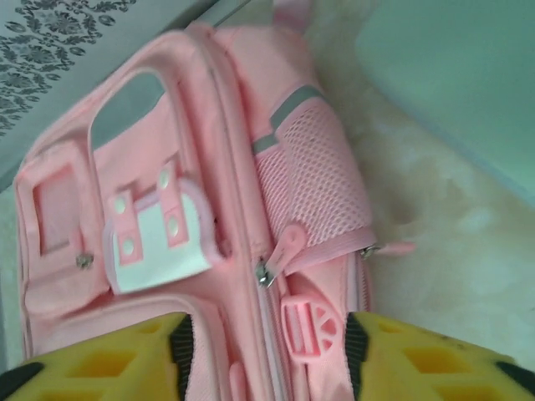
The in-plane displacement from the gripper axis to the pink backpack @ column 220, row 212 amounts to 3.0 cm to the left and 2.1 cm down.
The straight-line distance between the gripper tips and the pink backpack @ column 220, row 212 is 11.9 cm.
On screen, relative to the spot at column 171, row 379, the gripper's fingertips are higher.
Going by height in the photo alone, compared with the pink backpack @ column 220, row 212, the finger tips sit lower.
